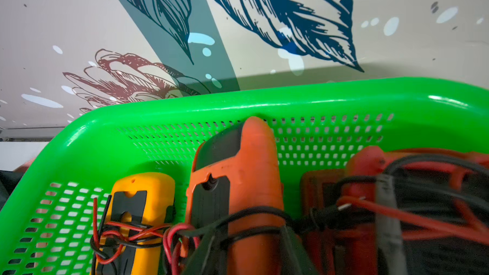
Determine if the end effector, advanced 6 centimetres along its pointing direction, would still be short of the orange multimeter seen at 142,193. (yes/no) Answer: yes
Give me the in-plane correction for aiming the gripper at the green basket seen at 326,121. Answer: 5.7 centimetres to the right, then 3.4 centimetres up
Sideways move to line up with the orange multimeter seen at 142,193, please. Answer: 10.8 centimetres to the left
How far must I push the gripper forward so the fingertips line up with the green basket? Answer: 6.3 centimetres
